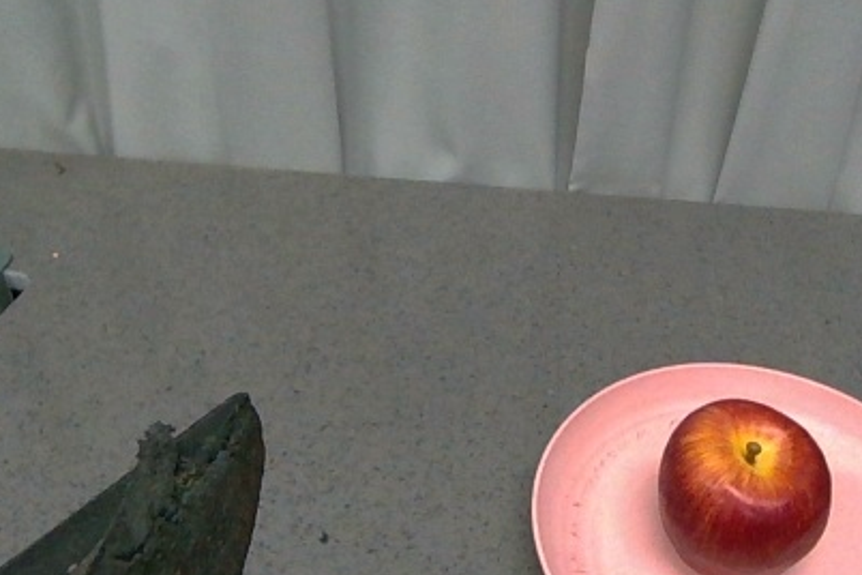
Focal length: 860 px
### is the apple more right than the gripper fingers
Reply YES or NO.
YES

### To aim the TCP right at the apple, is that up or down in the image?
Direction: down.

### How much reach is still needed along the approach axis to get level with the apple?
Looks like 8.2 inches.

